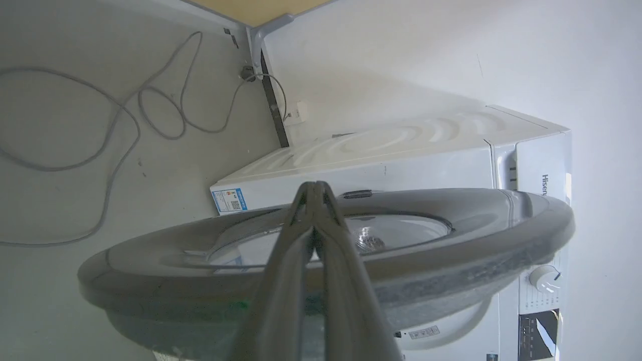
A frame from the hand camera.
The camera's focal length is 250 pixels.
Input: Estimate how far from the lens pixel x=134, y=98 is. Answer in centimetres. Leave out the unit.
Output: 59.1
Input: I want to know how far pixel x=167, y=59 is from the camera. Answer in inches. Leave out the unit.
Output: 27.0
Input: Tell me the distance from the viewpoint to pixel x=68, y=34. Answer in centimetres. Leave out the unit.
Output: 47.8
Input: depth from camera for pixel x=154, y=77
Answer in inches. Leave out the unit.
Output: 25.4
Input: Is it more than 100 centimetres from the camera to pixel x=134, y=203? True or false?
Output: false
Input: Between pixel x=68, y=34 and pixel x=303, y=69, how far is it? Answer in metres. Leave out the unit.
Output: 0.788
